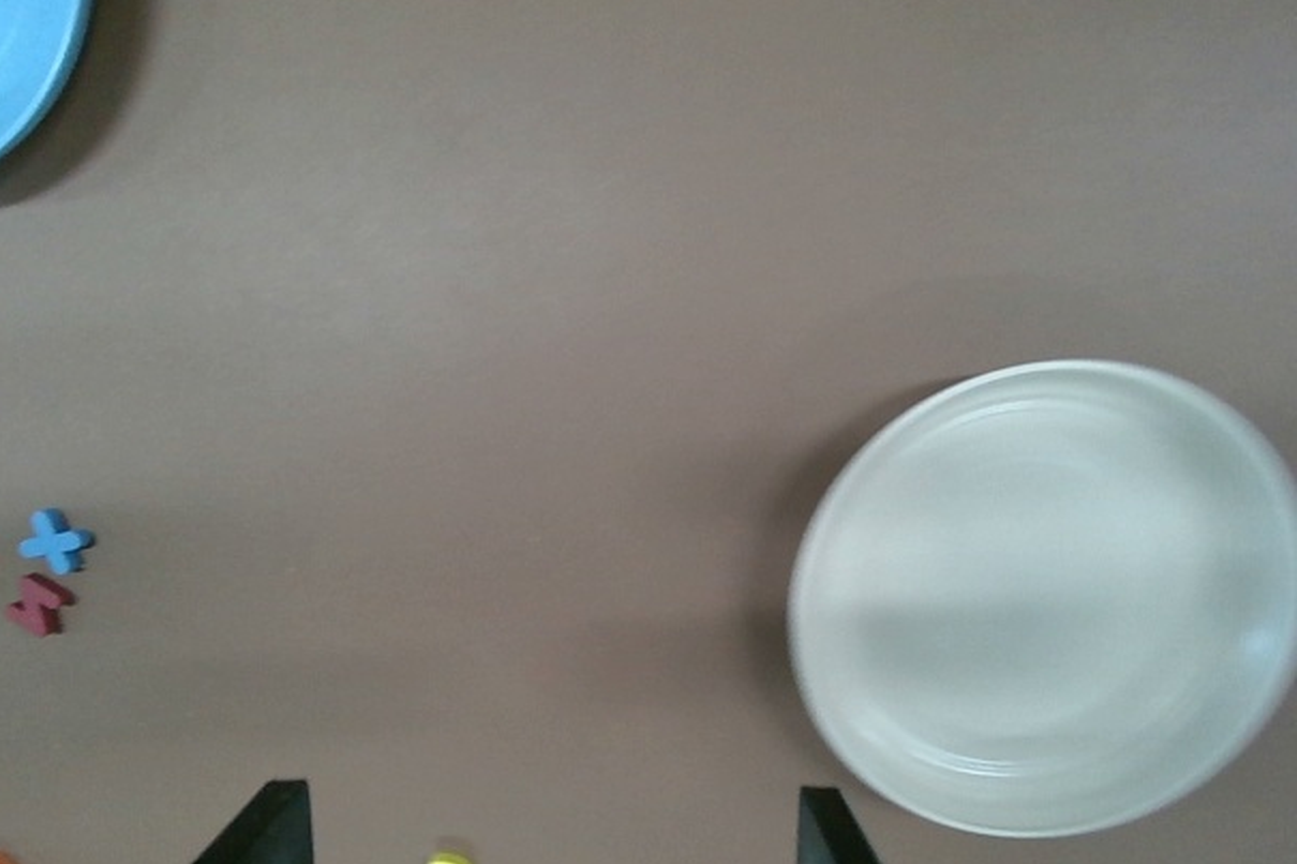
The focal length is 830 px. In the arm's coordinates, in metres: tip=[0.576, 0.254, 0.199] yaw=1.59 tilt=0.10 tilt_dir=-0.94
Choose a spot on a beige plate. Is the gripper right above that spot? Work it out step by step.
Beige plate: at (1045, 597)
Spot straight below the gripper: (625, 559)
Error right in the picture ≈ 0.177 m
Error up in the picture ≈ -0.015 m
Picture right, in the arm's axes = (cos(yaw), sin(yaw)) = (cos(1.59), sin(1.59)) = (-0.019, 1.000)
Picture up, in the arm's axes = (-sin(yaw), cos(yaw)) = (-1.000, -0.019)
Move = error right · picture right + error up · picture up = 0.177 · (-0.019, 1.000) + (-0.015) · (-1.000, -0.019) = (0.012, 0.177) m
Target = tip + move = (0.576, 0.254) + (0.012, 0.177) = (0.588, 0.431) m
Distance to move = √(0.012² + 0.177²) = 0.177 m
Lined up (within 0.02 m)? 0.177 ≥ 0.02, so no
